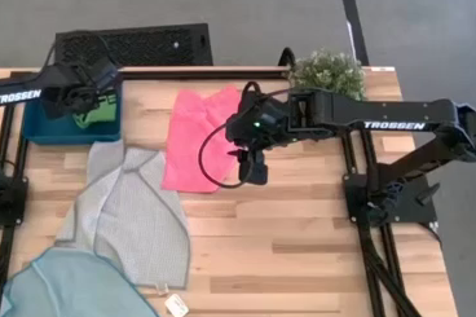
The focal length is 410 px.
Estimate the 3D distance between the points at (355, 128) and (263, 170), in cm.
19.5
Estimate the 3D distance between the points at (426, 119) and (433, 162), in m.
0.16
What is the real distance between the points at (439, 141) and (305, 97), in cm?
25.8
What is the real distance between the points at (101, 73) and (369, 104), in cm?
52.3
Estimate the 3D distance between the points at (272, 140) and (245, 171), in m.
0.08
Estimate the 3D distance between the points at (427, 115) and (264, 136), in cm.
26.4
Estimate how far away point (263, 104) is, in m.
0.68
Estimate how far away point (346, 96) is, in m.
0.68
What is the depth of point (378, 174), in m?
0.89
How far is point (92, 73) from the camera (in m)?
0.88
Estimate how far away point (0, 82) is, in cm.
73.7
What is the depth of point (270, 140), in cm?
76.8
